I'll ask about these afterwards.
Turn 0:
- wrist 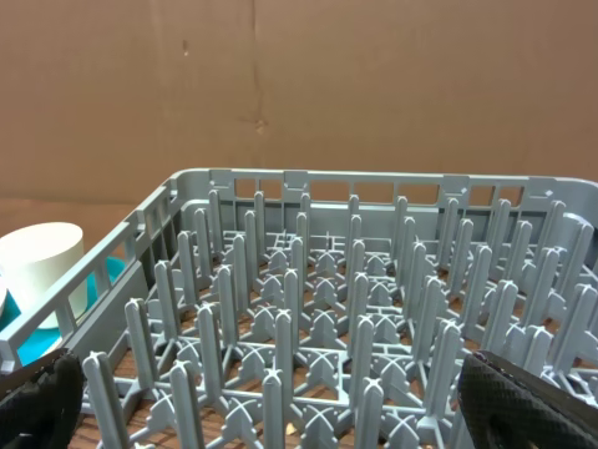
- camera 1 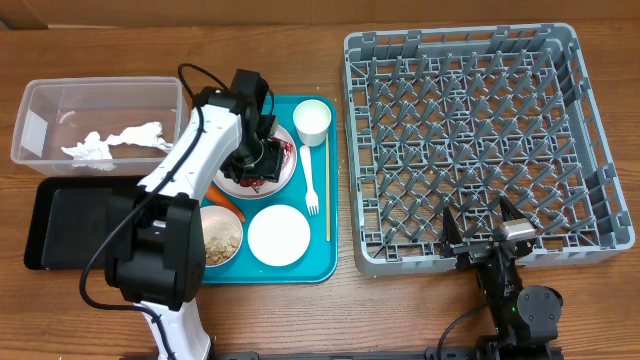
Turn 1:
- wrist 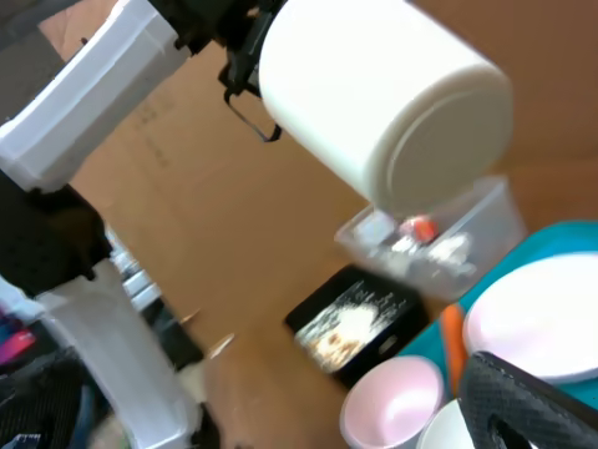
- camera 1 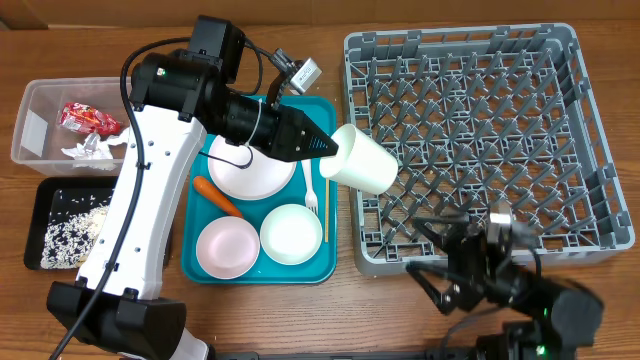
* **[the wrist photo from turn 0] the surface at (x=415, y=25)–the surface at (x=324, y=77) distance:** 5.0 inches
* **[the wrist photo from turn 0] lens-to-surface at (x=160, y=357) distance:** 13.7 inches
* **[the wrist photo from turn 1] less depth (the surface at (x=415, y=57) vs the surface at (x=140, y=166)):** The surface at (x=415, y=57)
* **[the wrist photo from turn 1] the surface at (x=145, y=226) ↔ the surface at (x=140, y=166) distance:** 5.6 inches
